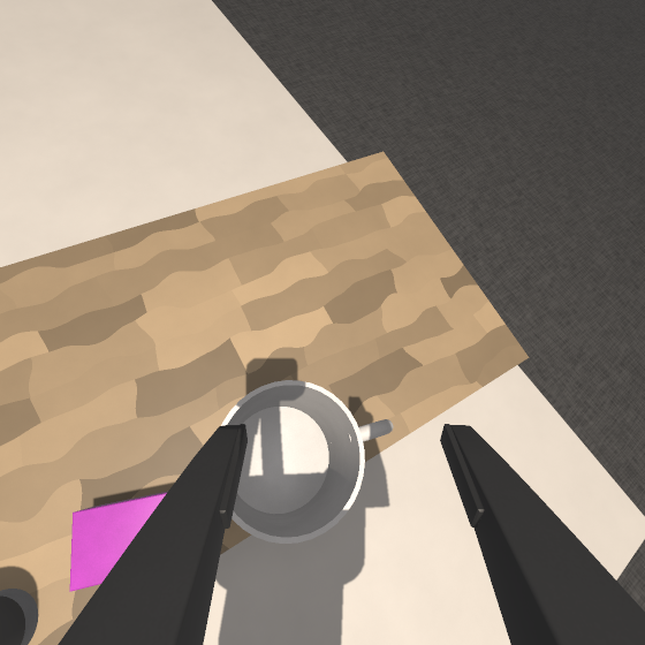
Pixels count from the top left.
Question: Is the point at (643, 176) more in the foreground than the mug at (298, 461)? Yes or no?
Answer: No

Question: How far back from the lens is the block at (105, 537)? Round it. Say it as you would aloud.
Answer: Twenty-three centimetres

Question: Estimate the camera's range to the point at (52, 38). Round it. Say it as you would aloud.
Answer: Forty-two centimetres

